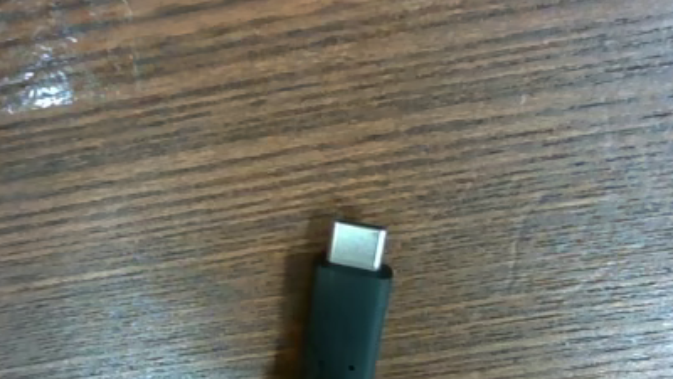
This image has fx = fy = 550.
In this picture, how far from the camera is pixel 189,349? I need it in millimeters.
Estimated at 88 millimeters.
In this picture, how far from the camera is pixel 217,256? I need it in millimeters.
Estimated at 84 millimeters.
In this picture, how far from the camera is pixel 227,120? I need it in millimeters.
Estimated at 79 millimeters.
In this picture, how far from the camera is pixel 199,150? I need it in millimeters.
Estimated at 80 millimeters.
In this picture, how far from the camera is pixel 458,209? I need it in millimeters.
Estimated at 83 millimeters.
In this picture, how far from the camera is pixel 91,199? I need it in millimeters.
Estimated at 81 millimeters.
